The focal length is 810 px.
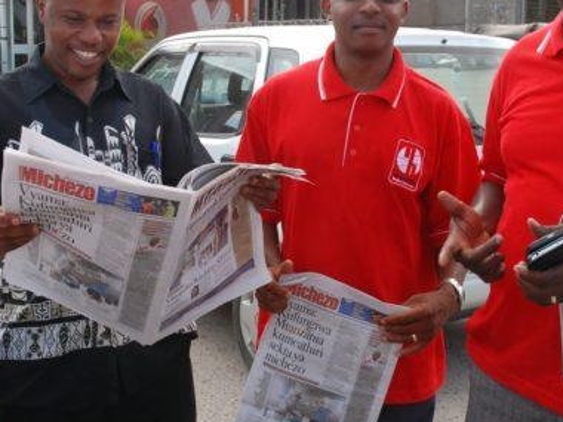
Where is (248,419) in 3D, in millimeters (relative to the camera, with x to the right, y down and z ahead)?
(-88, 561, 2212)

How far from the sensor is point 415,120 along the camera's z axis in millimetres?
2170

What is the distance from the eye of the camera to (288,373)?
2.21 m

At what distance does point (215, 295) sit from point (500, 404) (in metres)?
0.71

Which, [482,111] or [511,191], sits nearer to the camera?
[511,191]

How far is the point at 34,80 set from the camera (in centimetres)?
203

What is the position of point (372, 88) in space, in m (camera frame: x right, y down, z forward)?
(0.25, -0.34, 2.23)

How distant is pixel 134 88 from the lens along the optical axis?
2.16 metres

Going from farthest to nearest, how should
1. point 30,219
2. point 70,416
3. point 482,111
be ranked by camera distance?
point 482,111 > point 70,416 > point 30,219

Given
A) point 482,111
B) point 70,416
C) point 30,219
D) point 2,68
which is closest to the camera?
point 30,219

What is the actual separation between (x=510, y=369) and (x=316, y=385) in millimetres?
582

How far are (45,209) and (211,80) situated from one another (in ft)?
10.5

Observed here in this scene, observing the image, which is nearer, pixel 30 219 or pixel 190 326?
pixel 30 219

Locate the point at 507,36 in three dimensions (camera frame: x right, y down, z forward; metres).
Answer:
(2.56, -1.98, 9.02)

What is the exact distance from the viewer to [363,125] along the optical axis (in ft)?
7.06

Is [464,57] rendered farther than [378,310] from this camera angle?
Yes

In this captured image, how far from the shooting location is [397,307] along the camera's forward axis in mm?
2086

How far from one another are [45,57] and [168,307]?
714mm

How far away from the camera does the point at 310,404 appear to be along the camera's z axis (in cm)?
220

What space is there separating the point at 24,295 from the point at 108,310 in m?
0.25

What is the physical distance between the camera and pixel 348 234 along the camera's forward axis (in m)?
2.15

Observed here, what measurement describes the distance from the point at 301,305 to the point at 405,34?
94.6 inches

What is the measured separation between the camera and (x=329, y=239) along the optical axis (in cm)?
216
